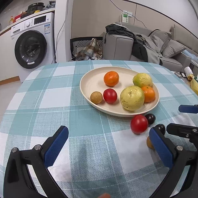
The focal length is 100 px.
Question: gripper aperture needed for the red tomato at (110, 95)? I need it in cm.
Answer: 2.8 cm.

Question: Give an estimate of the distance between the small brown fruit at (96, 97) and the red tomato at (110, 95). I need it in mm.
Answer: 28 mm.

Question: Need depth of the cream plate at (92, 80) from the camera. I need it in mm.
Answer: 263 mm.

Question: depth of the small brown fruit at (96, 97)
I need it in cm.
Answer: 18.9 cm.

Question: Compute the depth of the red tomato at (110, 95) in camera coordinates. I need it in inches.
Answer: 7.6 in.

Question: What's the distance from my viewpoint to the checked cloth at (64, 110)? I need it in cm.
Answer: 18.6 cm.

